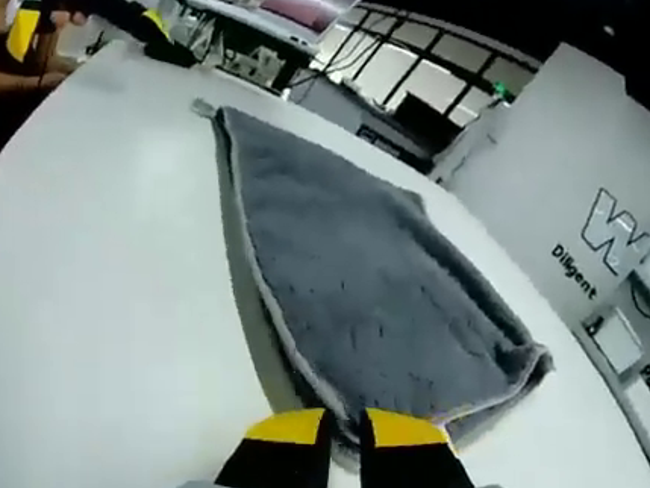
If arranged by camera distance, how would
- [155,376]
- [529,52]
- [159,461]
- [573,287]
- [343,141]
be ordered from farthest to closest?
1. [529,52]
2. [573,287]
3. [343,141]
4. [155,376]
5. [159,461]

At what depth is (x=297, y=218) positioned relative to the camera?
0.232m

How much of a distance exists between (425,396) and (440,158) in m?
2.688

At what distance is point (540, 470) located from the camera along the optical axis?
173 mm

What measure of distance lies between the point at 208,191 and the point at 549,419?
1.333 ft

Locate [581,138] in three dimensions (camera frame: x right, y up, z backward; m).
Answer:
(2.170, 0.952, -1.986)

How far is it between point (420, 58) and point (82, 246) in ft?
16.618

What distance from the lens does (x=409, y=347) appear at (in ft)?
0.609

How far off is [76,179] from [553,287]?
288.0 cm

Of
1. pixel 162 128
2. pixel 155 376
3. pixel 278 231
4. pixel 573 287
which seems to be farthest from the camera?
pixel 573 287

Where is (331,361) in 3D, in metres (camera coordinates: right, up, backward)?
(0.003, -0.056, -0.145)

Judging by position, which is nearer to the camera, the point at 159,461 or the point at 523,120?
the point at 159,461

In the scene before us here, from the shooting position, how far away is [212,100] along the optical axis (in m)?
0.381

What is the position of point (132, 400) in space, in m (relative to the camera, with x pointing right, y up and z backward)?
(-0.068, -0.053, -0.087)

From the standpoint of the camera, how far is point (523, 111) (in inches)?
91.30

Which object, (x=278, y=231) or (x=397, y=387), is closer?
(x=397, y=387)

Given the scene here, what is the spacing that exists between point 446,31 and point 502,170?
9.313 ft

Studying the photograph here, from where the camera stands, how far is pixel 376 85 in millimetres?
4606

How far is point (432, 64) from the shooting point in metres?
3.898

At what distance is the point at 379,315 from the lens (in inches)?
7.70

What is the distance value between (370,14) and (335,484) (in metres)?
6.586

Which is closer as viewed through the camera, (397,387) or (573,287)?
(397,387)

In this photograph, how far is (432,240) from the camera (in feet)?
1.142
